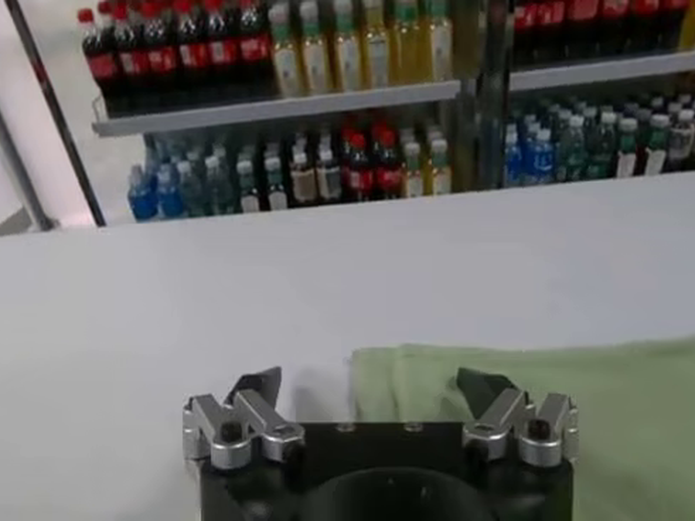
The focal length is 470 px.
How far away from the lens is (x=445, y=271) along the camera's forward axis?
301 mm

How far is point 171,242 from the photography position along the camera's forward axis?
0.37 meters

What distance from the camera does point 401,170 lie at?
120.6cm

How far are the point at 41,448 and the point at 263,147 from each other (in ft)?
3.83

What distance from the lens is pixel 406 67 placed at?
43.25 inches

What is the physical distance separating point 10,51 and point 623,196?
6.705 feet

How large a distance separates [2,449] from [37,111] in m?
1.97

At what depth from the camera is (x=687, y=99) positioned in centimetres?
124.1

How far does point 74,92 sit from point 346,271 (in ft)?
4.95

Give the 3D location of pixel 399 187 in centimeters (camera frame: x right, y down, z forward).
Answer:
(13.6, -18.9, 122.3)

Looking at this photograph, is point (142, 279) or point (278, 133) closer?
point (142, 279)

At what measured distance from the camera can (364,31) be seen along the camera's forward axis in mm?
1064

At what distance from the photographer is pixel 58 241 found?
1.268ft

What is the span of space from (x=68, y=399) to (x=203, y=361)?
68 mm

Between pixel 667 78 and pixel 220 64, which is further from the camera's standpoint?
pixel 667 78

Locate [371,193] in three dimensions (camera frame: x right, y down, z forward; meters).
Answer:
(0.063, -0.175, 1.227)

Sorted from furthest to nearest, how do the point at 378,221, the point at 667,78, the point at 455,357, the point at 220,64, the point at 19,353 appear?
the point at 667,78
the point at 220,64
the point at 378,221
the point at 19,353
the point at 455,357

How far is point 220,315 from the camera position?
0.924 feet

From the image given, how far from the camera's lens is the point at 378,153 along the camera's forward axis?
1.19 metres

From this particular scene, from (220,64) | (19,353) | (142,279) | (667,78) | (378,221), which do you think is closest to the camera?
(19,353)

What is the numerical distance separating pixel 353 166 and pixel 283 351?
98.1 cm

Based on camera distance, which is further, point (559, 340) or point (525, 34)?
point (525, 34)

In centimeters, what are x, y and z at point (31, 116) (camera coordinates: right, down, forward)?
(-120.6, -54.8, 176.0)
